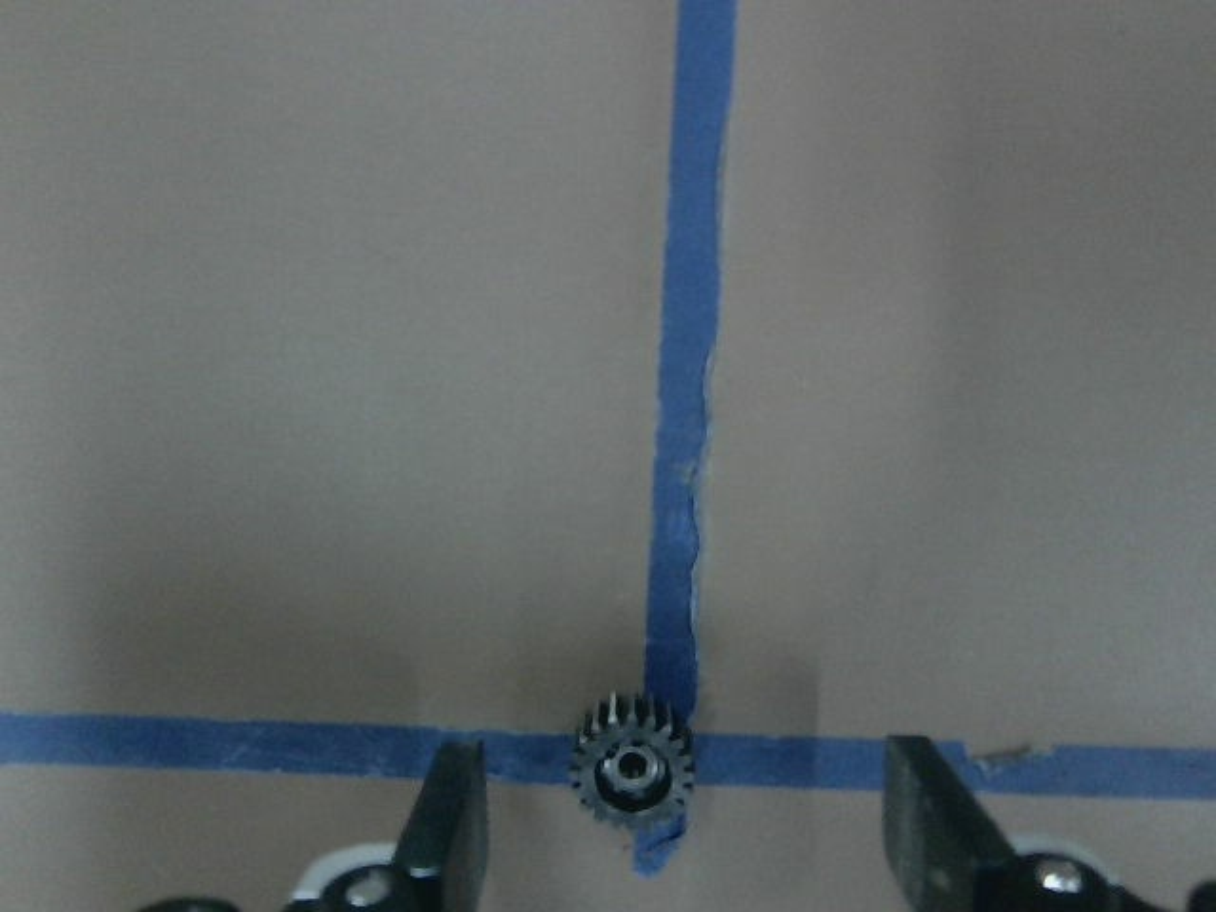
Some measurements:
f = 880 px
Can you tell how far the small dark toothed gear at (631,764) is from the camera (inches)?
6.2 in
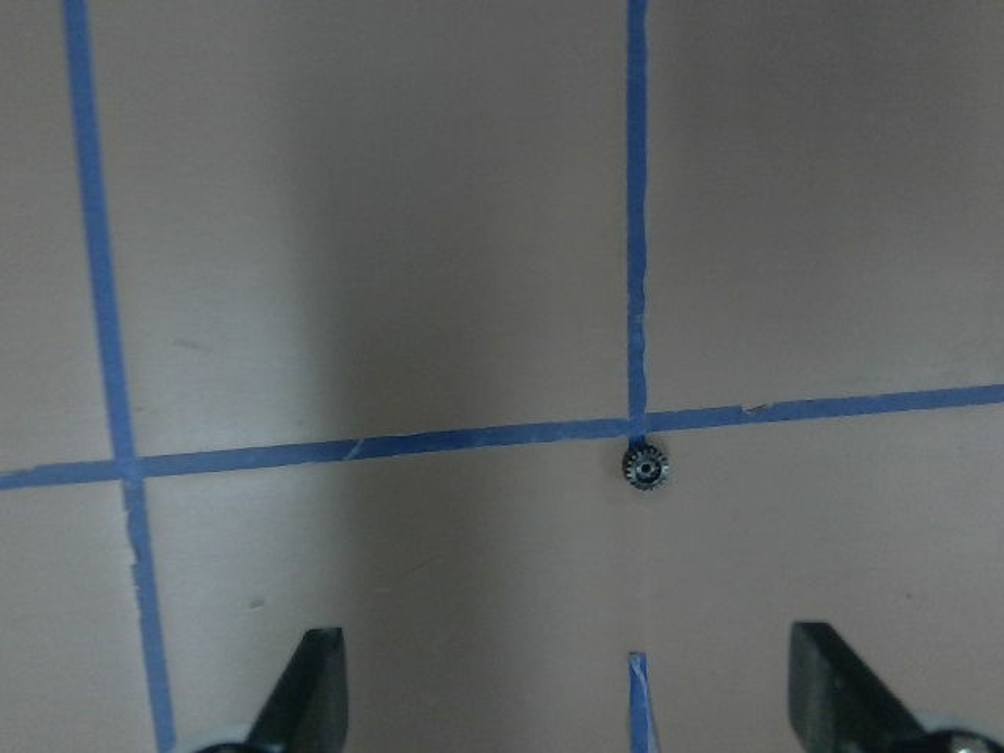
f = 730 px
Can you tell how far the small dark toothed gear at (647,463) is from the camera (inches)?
14.4 in
